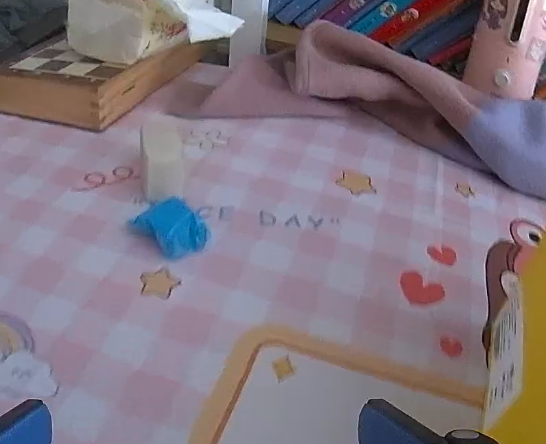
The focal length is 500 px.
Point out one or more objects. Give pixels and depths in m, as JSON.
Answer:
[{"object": "cream block", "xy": [162, 161], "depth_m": 0.368}]

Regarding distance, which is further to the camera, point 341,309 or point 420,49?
point 420,49

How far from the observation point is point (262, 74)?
51.2 centimetres

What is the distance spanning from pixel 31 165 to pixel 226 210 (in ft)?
0.59

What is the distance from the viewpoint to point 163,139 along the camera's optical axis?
38.8 cm

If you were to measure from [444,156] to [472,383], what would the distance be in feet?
0.93

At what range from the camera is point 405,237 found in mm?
396

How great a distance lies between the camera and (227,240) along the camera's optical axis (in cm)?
36.4

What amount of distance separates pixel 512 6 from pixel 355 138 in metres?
0.23

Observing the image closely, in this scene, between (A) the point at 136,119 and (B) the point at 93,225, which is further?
(A) the point at 136,119

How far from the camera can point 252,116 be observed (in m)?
0.52

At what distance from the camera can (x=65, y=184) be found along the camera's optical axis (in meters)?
0.40

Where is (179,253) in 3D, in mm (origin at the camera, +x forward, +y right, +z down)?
(338, -62, 21)

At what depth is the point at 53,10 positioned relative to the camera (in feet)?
2.02

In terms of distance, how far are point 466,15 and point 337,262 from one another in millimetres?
405

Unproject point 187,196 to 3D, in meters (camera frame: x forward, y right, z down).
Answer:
(0.399, -0.066, -0.020)

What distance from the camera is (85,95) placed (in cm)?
44.6

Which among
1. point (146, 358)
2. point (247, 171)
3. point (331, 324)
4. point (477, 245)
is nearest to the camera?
point (146, 358)
